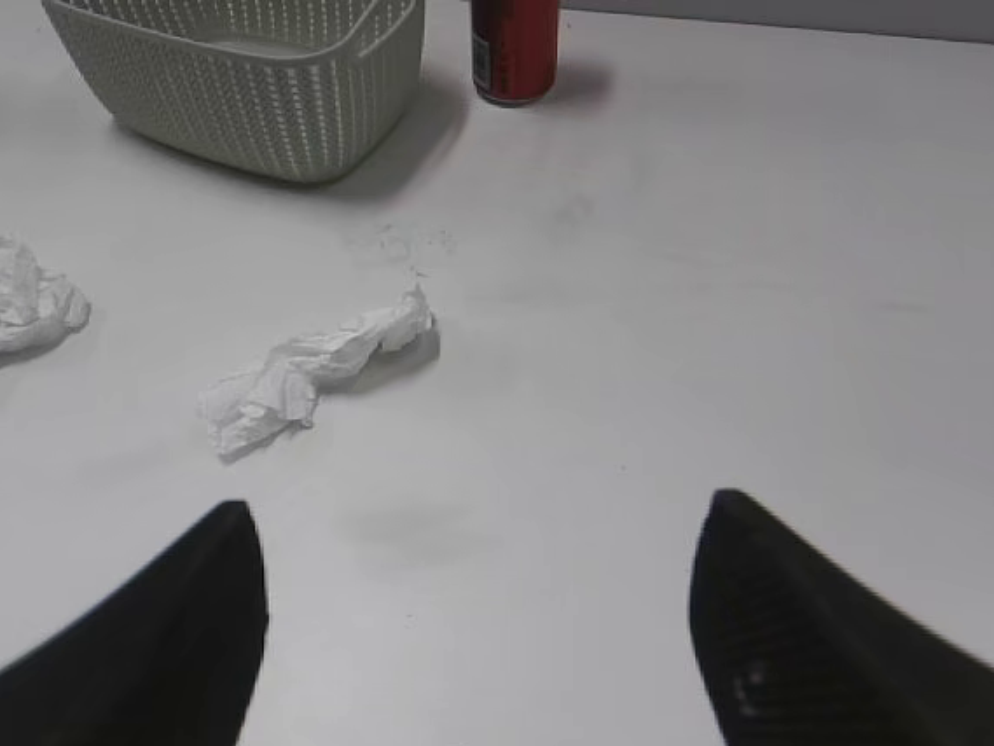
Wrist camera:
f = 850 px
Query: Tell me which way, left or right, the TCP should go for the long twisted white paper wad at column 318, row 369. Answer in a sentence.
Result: The long twisted white paper wad at column 318, row 369 lies to the gripper's left.
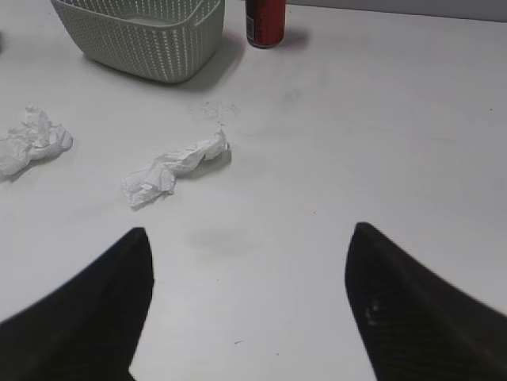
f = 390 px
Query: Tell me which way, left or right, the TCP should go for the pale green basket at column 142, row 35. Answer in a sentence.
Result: The pale green basket at column 142, row 35 lies to the gripper's left.
